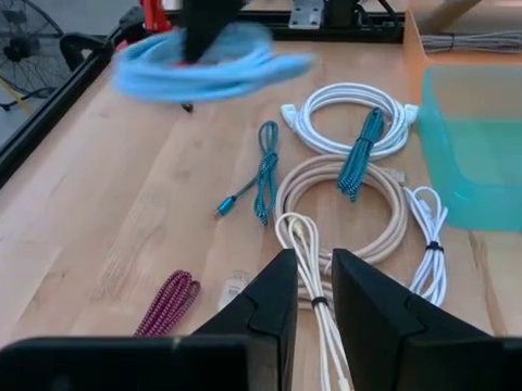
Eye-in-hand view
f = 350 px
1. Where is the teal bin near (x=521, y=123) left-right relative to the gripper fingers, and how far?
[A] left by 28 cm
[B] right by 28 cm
[B]
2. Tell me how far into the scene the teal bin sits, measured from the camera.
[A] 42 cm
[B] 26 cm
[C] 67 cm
[A]
